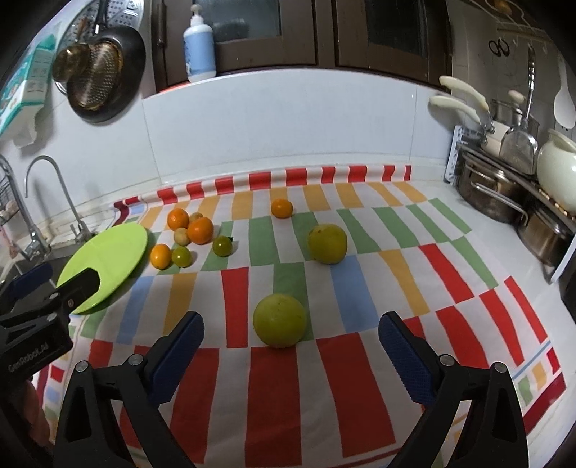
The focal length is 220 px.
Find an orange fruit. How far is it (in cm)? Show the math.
Location: (201, 231)
Edge pixels: (200, 217), (200, 244)
Apparent span = 244 - 217 = 27 px
True span: about 3.9 cm
Depth = focal length * true span / apparent span = 220 * 3.9 / 27 = 31.8 cm
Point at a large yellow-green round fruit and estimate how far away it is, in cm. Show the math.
Location: (279, 320)
Edge pixels: (252, 320), (306, 320)
Apparent span = 306 - 252 = 54 px
True span: about 4.7 cm
Depth = focal length * true span / apparent span = 220 * 4.7 / 54 = 19.1 cm
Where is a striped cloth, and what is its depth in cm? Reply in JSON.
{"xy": [328, 400], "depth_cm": 15.1}
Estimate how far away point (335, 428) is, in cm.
13.1
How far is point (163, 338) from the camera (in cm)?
7.6
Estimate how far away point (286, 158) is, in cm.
44.1
